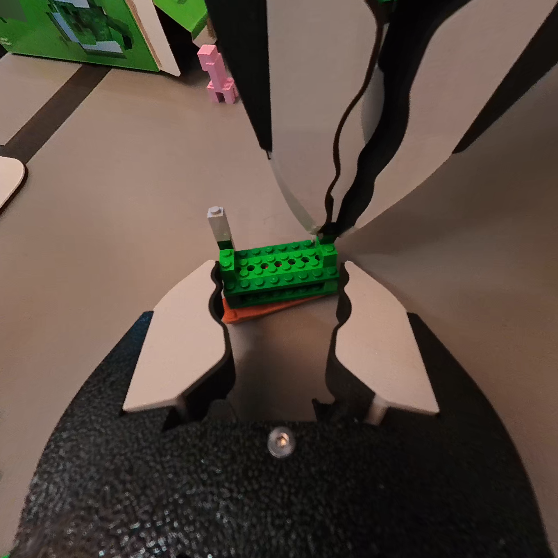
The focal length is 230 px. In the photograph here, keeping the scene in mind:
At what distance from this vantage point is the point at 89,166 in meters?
0.222

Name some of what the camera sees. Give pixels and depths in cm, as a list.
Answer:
- grey pillar (220, 223): 12.0 cm
- worktop (121, 211): 19.7 cm
- green build (277, 268): 13.3 cm
- green box (75, 33): 25.4 cm

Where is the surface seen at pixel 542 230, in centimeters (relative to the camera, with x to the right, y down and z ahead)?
(16.7, -3.1, 14.9)

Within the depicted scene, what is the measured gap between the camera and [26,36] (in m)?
0.284

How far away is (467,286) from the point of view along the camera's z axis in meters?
0.142

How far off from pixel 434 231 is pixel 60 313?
26.8cm

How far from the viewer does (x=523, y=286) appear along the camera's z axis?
13.8 cm

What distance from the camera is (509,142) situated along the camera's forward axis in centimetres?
17.6

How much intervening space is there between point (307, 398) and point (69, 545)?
109mm

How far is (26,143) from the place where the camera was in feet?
0.806

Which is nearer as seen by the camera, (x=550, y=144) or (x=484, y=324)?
(x=484, y=324)

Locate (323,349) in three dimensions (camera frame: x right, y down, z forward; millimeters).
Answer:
(27, 42, 139)

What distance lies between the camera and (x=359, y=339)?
79 millimetres

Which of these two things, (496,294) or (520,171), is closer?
(496,294)

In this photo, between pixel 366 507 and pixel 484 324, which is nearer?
pixel 366 507

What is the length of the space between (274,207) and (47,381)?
0.192m

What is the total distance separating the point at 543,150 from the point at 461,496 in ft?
0.794

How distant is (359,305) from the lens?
0.306 feet
